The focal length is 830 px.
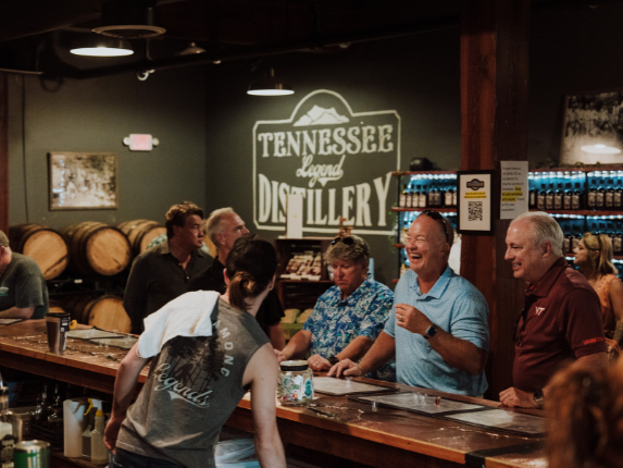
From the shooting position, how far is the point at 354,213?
10.1 metres

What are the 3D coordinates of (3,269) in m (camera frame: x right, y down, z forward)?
(-2.13, 0.24, 5.72)

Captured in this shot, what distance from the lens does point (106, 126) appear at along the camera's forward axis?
11.0 meters

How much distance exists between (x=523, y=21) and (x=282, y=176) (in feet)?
21.3

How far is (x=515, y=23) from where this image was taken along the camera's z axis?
4.68m

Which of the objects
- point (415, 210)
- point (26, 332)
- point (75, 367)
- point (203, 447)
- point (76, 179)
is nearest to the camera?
point (203, 447)

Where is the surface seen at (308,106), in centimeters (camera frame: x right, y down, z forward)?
(-4, -163, 1068)

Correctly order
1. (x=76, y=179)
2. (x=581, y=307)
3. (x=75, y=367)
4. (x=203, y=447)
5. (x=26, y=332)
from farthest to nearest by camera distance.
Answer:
1. (x=76, y=179)
2. (x=26, y=332)
3. (x=75, y=367)
4. (x=581, y=307)
5. (x=203, y=447)

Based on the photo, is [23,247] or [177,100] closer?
[23,247]

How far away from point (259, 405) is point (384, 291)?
1765mm

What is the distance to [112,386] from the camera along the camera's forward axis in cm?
384

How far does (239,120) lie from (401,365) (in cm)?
827

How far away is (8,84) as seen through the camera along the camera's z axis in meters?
10.1

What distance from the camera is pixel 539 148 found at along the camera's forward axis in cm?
818

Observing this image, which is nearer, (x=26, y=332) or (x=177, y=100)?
(x=26, y=332)

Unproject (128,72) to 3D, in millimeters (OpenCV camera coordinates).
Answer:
(-2434, -2152, 11067)

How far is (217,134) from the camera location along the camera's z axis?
11.8 meters

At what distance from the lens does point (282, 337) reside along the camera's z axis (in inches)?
176

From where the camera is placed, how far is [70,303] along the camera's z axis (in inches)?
377

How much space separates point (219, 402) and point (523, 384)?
1.40 meters

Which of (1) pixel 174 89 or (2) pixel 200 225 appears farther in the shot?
(1) pixel 174 89

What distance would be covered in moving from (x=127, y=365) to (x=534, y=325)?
5.18ft

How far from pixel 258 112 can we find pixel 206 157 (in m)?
1.23
